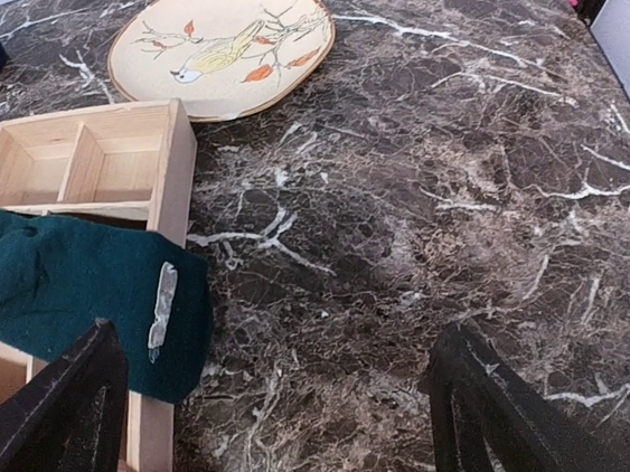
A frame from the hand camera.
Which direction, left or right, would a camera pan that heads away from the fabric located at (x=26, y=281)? right
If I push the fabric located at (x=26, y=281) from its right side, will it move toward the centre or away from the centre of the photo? away from the centre
